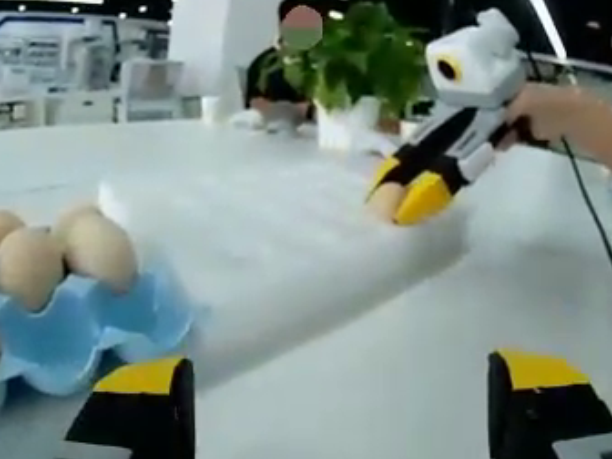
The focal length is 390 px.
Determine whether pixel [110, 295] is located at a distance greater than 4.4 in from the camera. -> yes
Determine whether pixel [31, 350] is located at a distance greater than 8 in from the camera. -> no
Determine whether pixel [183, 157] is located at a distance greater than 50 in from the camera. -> no
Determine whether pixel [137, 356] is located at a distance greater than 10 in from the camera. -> no
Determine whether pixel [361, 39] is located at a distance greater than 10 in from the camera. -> yes
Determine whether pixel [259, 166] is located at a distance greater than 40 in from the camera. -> no
